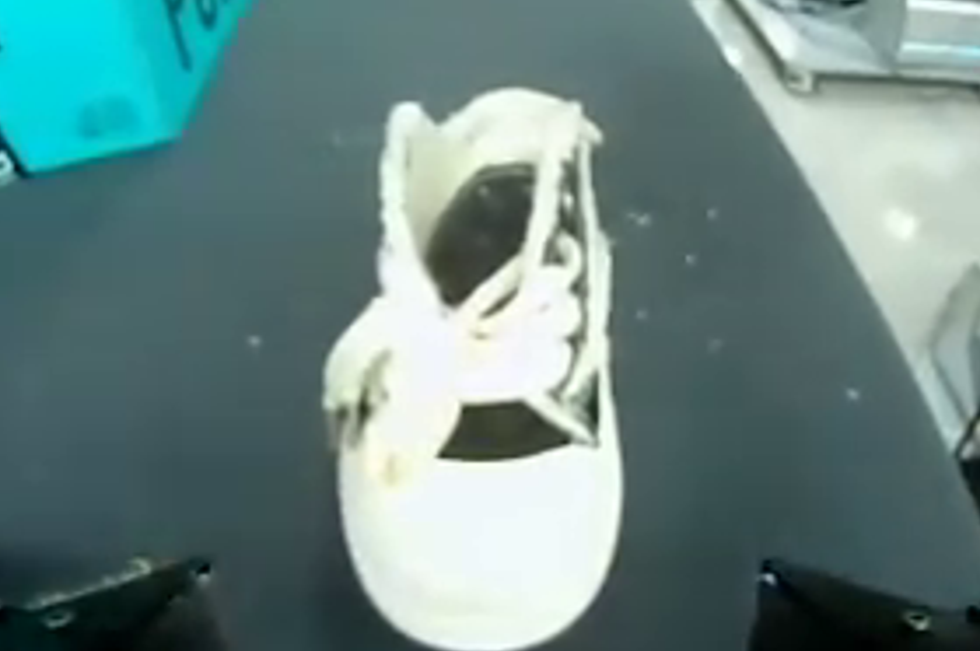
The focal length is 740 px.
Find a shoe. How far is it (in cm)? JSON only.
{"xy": [467, 386], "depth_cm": 22.4}
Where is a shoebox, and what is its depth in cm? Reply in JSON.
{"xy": [61, 36], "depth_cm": 38.4}
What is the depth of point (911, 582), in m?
0.229
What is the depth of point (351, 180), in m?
0.410
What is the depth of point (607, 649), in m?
0.226
